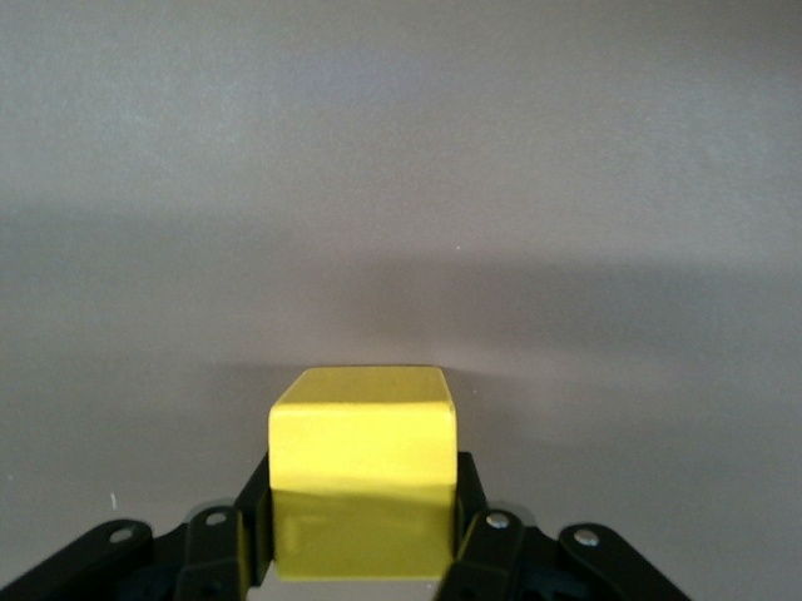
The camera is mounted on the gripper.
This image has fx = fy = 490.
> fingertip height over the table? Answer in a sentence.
The tips are 0.7 inches up.
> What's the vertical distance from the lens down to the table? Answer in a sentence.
It's 6.5 inches up.
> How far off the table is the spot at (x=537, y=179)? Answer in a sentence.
It's 0.0 inches up.
